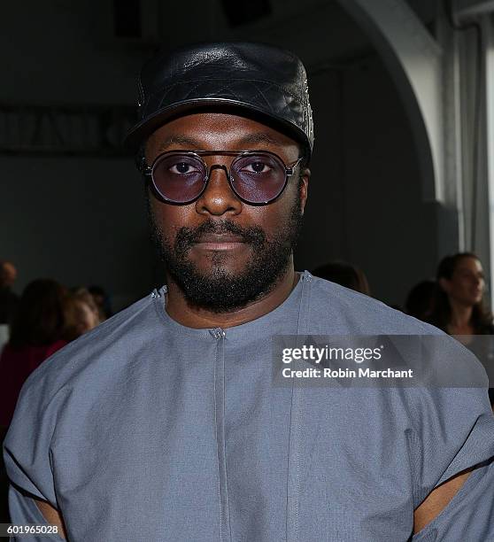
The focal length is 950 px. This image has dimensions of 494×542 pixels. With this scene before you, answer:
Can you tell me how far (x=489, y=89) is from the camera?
7.08 m

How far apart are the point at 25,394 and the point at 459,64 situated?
20.5 feet

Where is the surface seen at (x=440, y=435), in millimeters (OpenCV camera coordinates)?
(235, 200, 1157)

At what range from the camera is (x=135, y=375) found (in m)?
1.27

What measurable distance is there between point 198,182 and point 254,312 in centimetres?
19

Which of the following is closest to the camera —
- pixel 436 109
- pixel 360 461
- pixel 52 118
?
pixel 360 461

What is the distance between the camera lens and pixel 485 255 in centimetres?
702

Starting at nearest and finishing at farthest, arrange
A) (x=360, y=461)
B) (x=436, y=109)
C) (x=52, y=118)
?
(x=360, y=461)
(x=436, y=109)
(x=52, y=118)

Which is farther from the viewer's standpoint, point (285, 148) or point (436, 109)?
point (436, 109)

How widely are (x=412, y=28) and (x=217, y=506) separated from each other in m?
6.03

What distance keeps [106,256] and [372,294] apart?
4.46m

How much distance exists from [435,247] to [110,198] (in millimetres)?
5340

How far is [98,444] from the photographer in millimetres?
1221

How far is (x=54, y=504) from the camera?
124 cm

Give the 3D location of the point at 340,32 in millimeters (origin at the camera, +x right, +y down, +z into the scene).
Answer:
(829, -2118, 8453)

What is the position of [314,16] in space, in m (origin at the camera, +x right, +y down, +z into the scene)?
(0.61, -2.31, 8.64)

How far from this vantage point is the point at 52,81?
11.5 m

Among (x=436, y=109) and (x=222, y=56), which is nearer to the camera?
(x=222, y=56)

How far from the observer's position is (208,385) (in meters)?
1.23

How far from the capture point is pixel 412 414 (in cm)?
117

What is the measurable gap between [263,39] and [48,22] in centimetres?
341

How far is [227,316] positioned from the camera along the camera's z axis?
4.22 feet
